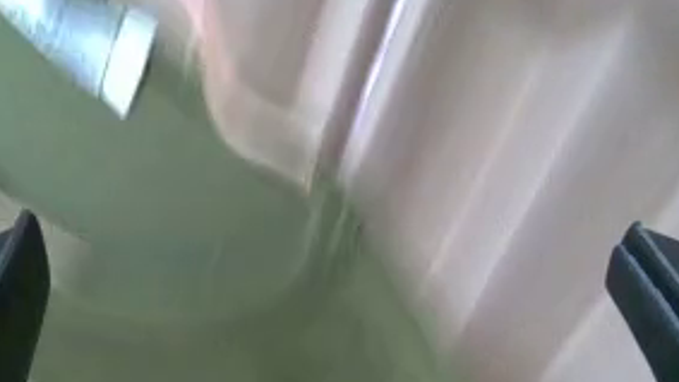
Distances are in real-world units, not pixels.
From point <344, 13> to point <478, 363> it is 385 millimetres.
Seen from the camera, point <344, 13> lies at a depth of 730 millimetres.
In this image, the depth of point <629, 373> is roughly 726 millimetres.
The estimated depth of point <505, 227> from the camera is 723 millimetres.
